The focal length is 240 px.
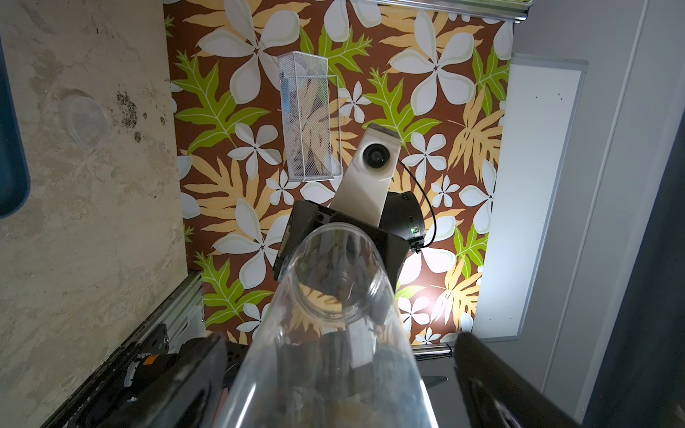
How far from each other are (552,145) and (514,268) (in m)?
0.43

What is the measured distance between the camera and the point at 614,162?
1.33 m

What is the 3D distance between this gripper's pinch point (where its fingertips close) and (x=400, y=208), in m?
0.22

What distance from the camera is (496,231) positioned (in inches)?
33.00

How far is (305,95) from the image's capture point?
66.2 centimetres

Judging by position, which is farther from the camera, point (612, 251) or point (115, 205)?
point (612, 251)

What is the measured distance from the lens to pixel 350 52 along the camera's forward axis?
660 mm

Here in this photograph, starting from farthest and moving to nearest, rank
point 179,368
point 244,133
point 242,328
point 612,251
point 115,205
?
point 612,251
point 242,328
point 244,133
point 115,205
point 179,368

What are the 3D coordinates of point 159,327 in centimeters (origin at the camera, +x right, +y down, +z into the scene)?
(-38.2, 22.9, 50.3)

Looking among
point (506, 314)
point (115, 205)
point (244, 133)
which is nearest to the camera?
point (115, 205)

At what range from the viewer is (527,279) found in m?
0.94

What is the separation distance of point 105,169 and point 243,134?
335 millimetres

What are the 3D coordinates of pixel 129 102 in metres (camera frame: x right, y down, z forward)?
(-0.375, -0.181, 0.424)

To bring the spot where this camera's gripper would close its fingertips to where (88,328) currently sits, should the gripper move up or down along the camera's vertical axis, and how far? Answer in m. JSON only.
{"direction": "down", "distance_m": 0.109}

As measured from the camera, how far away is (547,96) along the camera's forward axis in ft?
2.55

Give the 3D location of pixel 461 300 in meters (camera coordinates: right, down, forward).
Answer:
(0.436, 0.300, 0.861)

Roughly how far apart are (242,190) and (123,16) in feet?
1.29

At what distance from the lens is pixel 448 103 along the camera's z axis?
28.40 inches

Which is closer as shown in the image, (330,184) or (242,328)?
(330,184)

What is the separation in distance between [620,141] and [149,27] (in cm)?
208.1

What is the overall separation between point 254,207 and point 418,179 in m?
0.50

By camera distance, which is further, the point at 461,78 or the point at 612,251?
the point at 612,251

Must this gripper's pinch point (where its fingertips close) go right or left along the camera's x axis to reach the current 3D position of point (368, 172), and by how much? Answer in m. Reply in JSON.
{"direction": "right", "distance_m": 0.024}

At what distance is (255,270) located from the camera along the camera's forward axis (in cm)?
73.7

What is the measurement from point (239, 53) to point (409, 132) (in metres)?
0.51

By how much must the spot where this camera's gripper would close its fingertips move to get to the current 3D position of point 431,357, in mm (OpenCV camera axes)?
(323, 433, 751)

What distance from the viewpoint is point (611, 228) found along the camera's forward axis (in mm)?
1349
